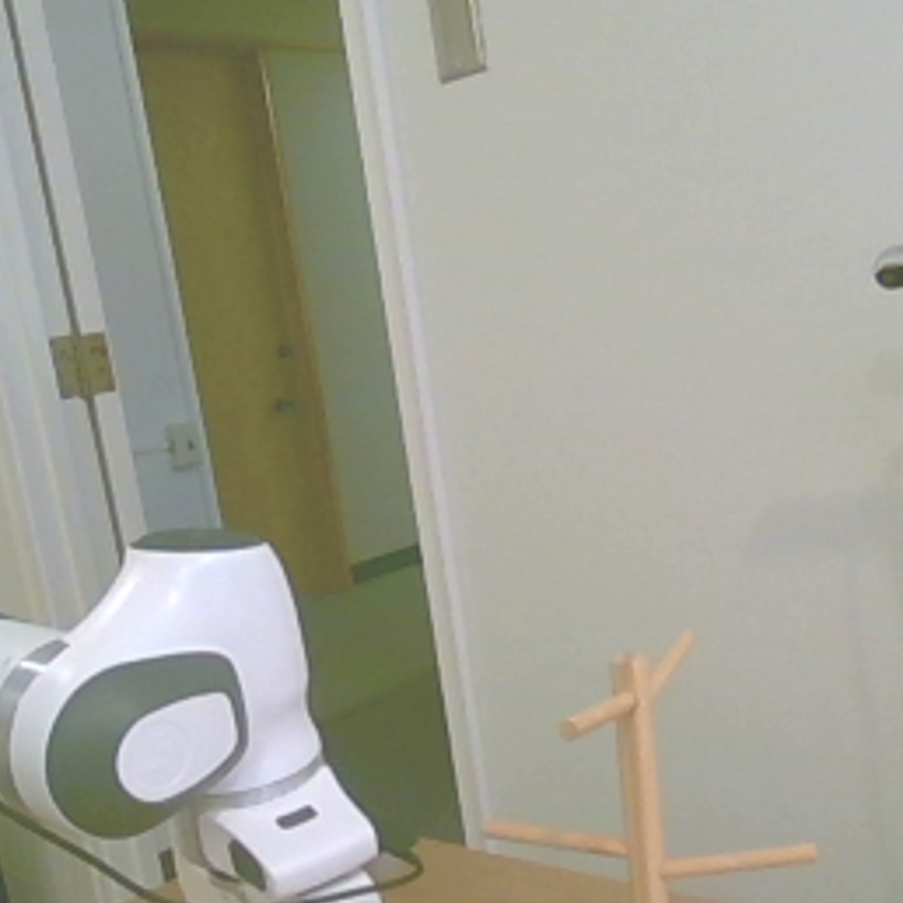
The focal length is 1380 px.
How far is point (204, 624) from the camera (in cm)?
68.1
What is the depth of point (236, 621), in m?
0.693
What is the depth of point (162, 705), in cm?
64.2
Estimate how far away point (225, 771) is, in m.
0.682
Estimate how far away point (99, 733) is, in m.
0.627
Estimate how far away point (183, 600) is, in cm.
67.7
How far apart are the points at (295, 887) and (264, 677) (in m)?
0.108
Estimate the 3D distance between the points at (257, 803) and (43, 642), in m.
0.136
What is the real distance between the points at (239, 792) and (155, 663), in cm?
10.0
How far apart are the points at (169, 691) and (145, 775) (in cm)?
4.1
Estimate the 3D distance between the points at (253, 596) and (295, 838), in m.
0.126
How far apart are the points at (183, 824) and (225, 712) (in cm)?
9.8
